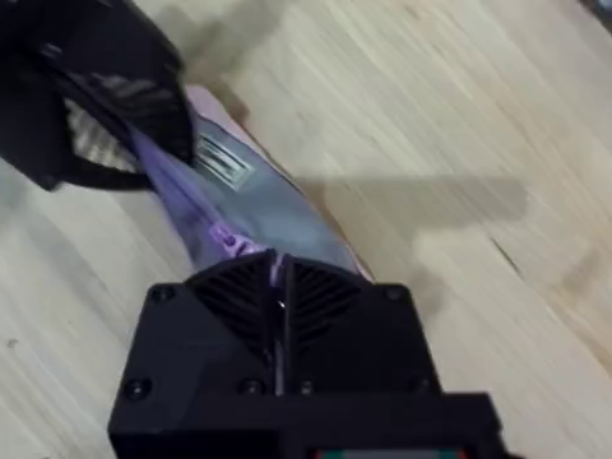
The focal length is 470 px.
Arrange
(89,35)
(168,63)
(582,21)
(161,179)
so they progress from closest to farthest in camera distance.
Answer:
(89,35), (168,63), (161,179), (582,21)

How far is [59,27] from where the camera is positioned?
158 millimetres

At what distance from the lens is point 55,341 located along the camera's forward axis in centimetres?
33.4

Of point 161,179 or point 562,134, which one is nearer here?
point 161,179

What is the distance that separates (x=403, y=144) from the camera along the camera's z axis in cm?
31.9

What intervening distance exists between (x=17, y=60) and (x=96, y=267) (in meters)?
0.192

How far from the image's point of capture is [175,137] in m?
0.213

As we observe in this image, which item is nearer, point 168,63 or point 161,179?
point 168,63

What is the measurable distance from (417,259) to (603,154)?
13.7 cm

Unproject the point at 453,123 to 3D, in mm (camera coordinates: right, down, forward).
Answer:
(98, -71, 318)

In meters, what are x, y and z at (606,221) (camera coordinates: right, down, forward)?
(0.196, -0.006, 0.320)

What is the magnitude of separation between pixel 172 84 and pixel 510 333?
0.269 meters

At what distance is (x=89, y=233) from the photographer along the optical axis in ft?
1.075

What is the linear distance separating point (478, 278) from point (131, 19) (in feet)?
0.862

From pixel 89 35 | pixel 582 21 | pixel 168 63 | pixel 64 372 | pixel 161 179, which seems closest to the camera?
pixel 89 35

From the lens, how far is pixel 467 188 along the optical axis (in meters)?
0.320

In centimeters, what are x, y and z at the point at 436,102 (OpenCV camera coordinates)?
(8.7, -8.5, 31.7)

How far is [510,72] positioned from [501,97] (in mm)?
17

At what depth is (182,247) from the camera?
1.073ft

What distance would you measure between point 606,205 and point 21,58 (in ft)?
1.121

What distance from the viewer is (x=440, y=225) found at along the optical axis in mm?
322

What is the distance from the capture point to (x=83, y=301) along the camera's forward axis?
0.331 metres

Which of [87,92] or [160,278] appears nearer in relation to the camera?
[87,92]
